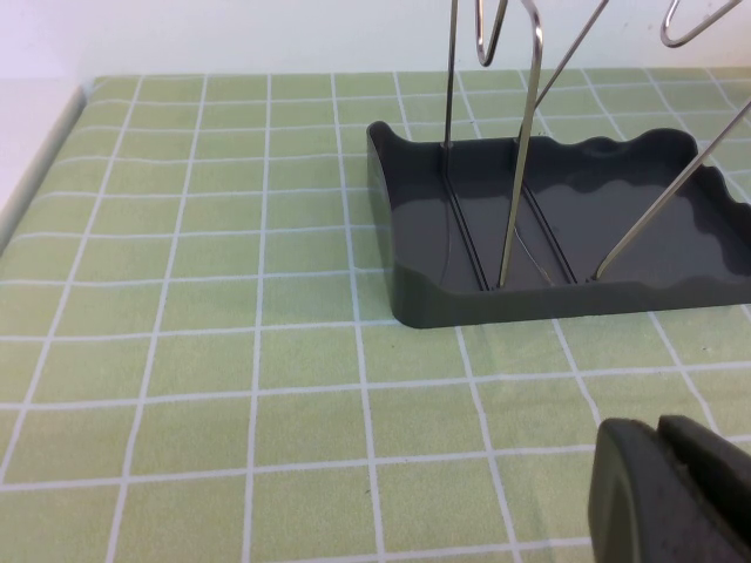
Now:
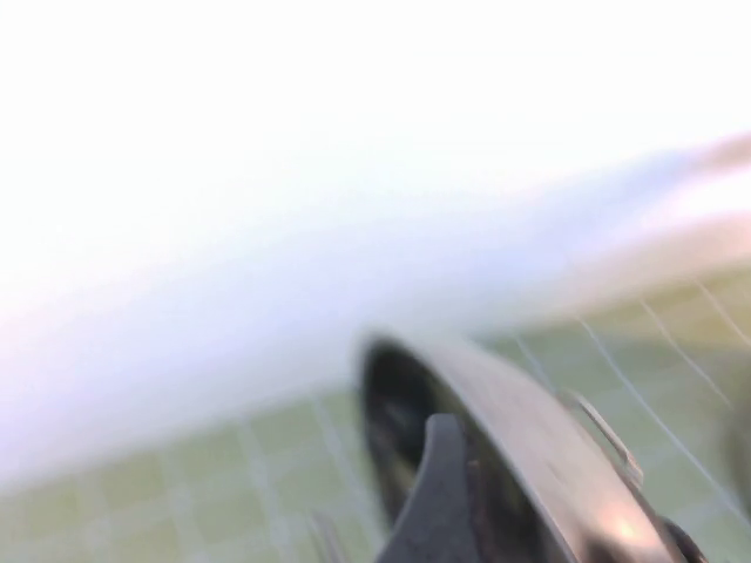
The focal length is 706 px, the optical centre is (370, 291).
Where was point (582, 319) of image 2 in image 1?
[709, 70]
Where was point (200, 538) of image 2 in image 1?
[333, 127]
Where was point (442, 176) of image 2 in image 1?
out of view
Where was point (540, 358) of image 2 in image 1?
[661, 84]
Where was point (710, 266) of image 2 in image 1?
out of view
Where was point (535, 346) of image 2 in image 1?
[659, 77]
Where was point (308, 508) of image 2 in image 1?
[425, 126]
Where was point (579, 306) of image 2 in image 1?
[709, 53]
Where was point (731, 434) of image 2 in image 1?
out of view
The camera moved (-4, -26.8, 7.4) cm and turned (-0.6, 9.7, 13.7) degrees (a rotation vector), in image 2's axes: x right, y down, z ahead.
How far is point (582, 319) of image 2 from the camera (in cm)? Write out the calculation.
Match in image 1: (709, 70)
Lens distortion: small
With the camera's turn undone = (709, 70) rotated by (0.6, -9.7, -13.7) degrees = (516, 18)
Parallax in y = 18 − 319 = -301 px
Pixels from centre = 18 − 291 = -273 px
Depth = (focal length × move down − pixels from centre × move ahead) ÷ parallax = (706 × (-26.8) − (-273) × 7.4) ÷ (-301) = (-18920.8 − (-2020.2)) ÷ (-301) = -16900.6 ÷ (-301) = 56.1 cm
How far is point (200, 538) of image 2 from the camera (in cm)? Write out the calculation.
Match in image 1: (333, 127)
Lens distortion: small
With the camera's turn undone = (333, 127) rotated by (0.6, -9.7, -13.7) degrees = (171, 143)
Parallax in y = 143 − 538 = -395 px
Pixels from centre = 143 − 291 = -148 px
Depth = (focal length × move down − pixels from centre × move ahead) ÷ parallax = (706 × (-26.8) − (-148) × 7.4) ÷ (-395) = (-18920.8 − (-1095.2)) ÷ (-395) = -17825.6 ÷ (-395) = 45.1 cm
